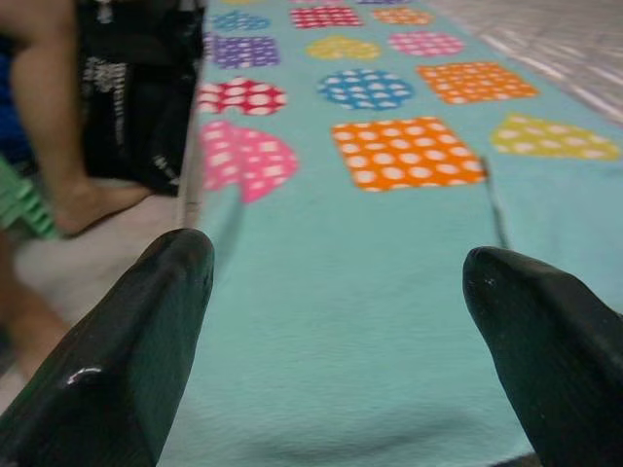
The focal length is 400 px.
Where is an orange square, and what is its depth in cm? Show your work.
Location: (390, 155)
Endpoints: (344, 159), (467, 148)
Size in pixels = √((467 - 344)² + (159 - 148)²) = 123 px
True size ≈ 13.5 cm
Distance from the camera = focal length · true size / size in pixels = 400 · 13.5 / 123 = 43.9 cm
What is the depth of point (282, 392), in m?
0.223
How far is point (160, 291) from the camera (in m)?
0.070
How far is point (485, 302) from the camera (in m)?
0.092
